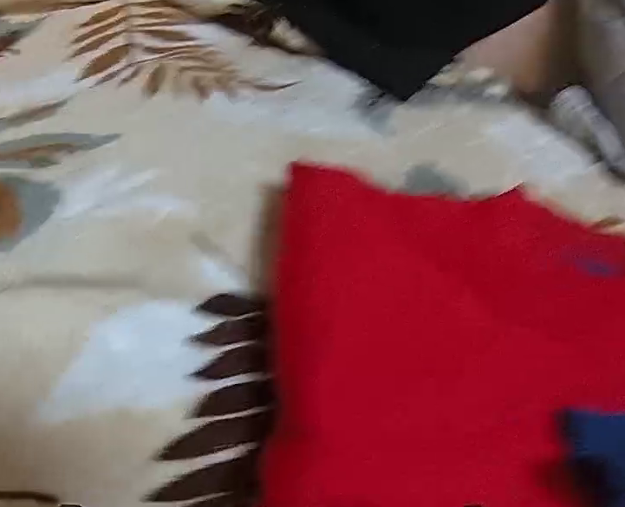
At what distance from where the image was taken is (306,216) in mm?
224

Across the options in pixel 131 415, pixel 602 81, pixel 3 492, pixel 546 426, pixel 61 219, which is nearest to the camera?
pixel 3 492

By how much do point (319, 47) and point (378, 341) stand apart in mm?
292

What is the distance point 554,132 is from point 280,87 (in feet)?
0.83

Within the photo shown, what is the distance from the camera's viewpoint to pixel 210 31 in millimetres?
387

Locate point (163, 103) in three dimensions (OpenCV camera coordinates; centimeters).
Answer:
(-8.6, -9.3, 30.2)

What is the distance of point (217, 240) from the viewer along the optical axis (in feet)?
0.74

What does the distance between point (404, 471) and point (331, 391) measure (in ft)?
0.12

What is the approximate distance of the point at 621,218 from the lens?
1.205 feet

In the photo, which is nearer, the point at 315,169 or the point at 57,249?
the point at 57,249

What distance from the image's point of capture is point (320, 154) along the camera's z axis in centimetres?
30.3

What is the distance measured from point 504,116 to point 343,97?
0.16 metres

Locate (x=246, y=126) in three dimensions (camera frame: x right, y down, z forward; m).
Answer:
(-0.037, -0.076, 0.305)

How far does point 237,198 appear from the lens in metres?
0.25

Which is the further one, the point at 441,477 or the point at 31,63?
the point at 31,63

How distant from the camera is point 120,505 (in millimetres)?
134

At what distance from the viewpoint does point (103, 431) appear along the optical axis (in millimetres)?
150

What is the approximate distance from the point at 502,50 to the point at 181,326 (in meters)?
0.47

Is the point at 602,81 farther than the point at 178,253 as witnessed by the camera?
Yes

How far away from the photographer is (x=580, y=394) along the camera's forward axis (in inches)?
8.28

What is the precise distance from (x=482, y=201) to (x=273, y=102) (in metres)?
0.14

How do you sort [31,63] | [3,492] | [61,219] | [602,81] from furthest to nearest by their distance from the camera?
[602,81], [31,63], [61,219], [3,492]

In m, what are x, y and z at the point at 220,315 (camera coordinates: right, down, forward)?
(-0.034, 0.023, 0.196)
